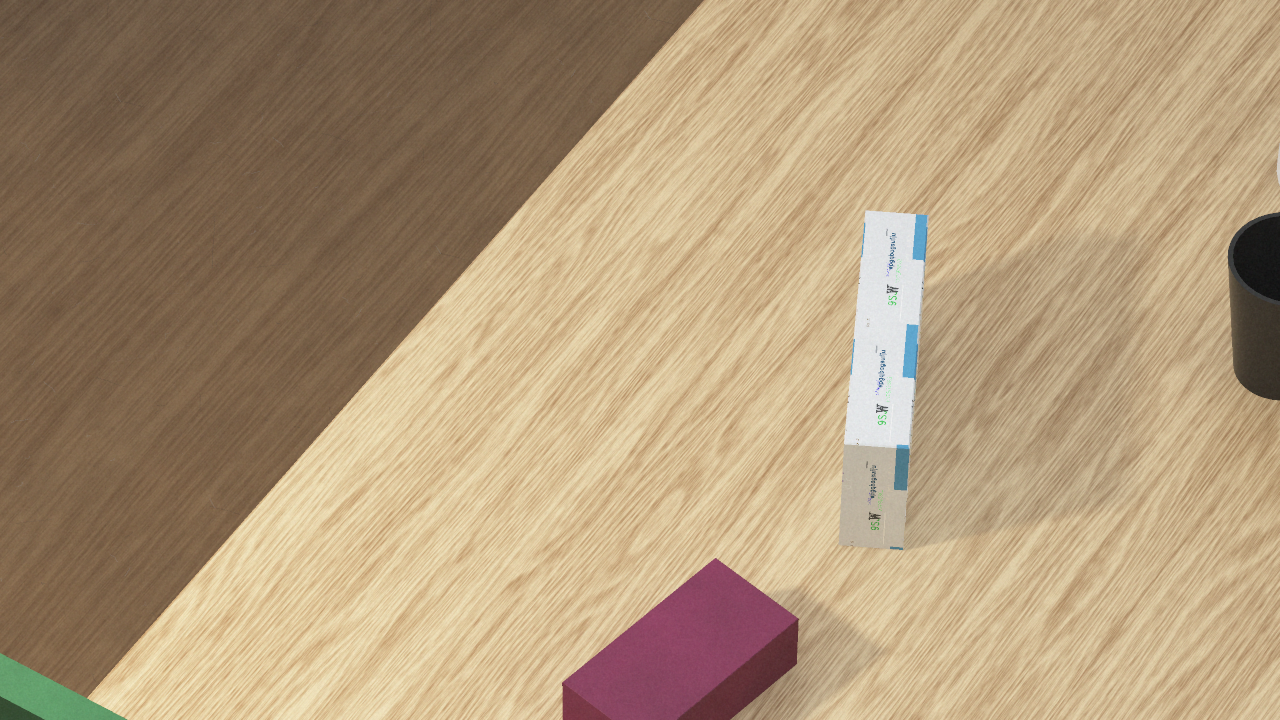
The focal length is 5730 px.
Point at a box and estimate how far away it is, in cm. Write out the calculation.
Pixel: (883, 380)
Endpoints: (869, 546), (896, 213)
Apparent size = √((896 − 869)² + (546 − 213)²) = 334 px
Real size ≈ 19.4 cm
Depth = focal length × real size / apparent size = 5730 × 19.4 / 334 = 332.8 cm
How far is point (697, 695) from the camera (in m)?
3.073
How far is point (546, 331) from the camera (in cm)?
330.0
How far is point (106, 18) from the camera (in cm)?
448.9
